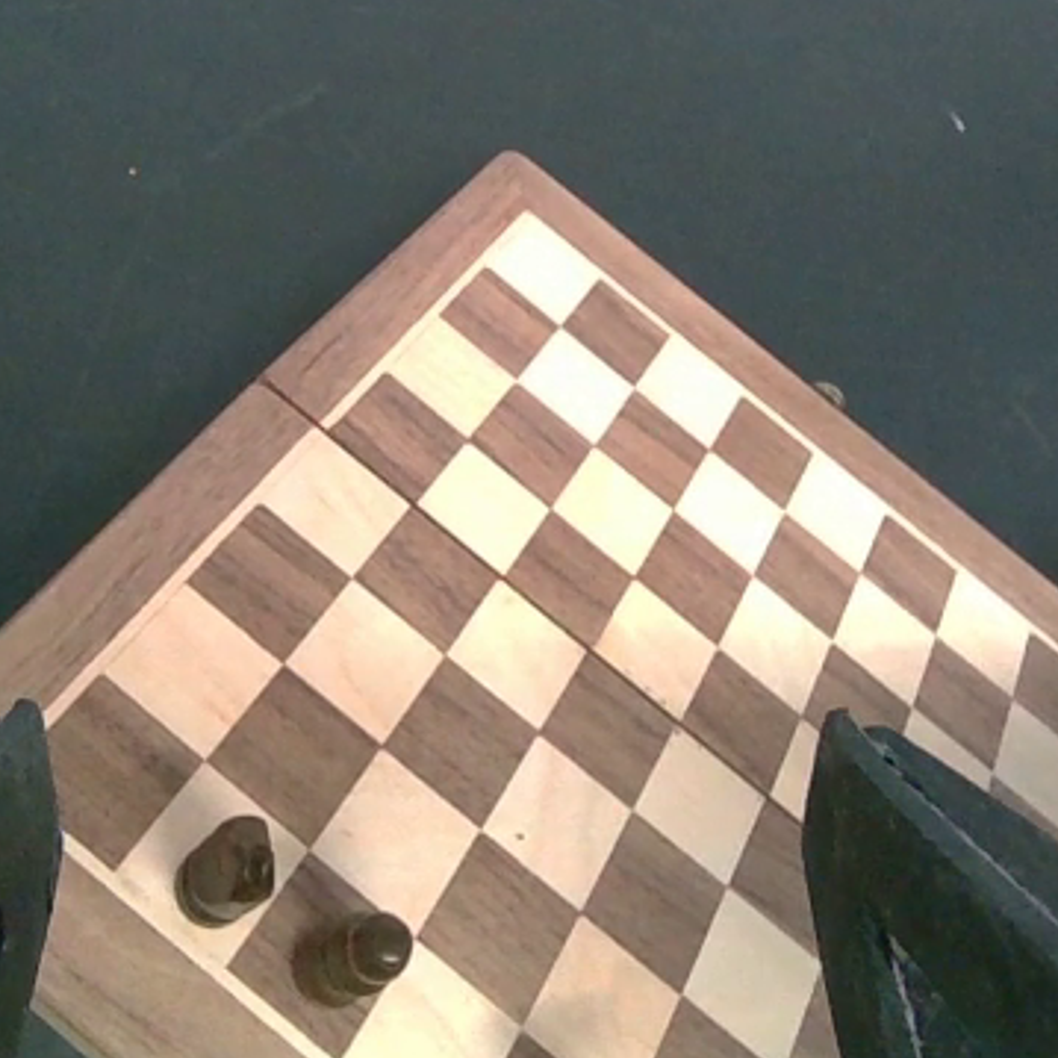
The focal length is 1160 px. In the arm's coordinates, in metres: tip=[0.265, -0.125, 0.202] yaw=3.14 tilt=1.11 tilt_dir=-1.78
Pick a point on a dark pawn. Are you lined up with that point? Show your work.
Dark pawn: at (225, 879)
Where the gripper would land if lowered vertically: (103, 1021)
Gap right in the image ≈ 0.015 m
Gap up in the image ≈ 0.022 m
Image right, in the arm's axes = (cos(yaw), sin(yaw)) = (cos(3.14), sin(3.14)) = (-1.000, 0.002)
Image up, in the arm's axes = (-sin(yaw), cos(yaw)) = (-0.002, -1.000)
Move = gap right * image right + gap up * image up = 0.015 * (-1.000, 0.002) + 0.022 * (-0.002, -1.000) = (-0.015, -0.022) m
Target = tip + move = (0.265, -0.125) + (-0.015, -0.022) = (0.250, -0.147) m
Distance to move = sqrt((-0.015)^2 + (-0.022)^2) = 0.027 m
Lined up (within 0.02 m)? 0.027 >= 0.02, so no
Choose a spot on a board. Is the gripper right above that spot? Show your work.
Board: at (505, 602)
Where the gripper would land if lowered vertically: (103, 1021)
Gap right in the image ≈ 0.088 m
Gap up in the image ≈ 0.104 m
Image right, in the arm's axes = (cos(yaw), sin(yaw)) = (cos(3.14), sin(3.14)) = (-1.000, 0.002)
Image up, in the arm's axes = (-sin(yaw), cos(yaw)) = (-0.002, -1.000)
Move = gap right * image right + gap up * image up = 0.088 * (-1.000, 0.002) + 0.104 * (-0.002, -1.000) = (-0.088, -0.104) m
Target = tip + move = (0.265, -0.125) + (-0.088, -0.104) = (0.177, -0.229) m
Distance to move = sqrt((-0.088)^2 + (-0.104)^2) = 0.136 m
Lined up (within 0.02 m)? 0.136 >= 0.02, so no
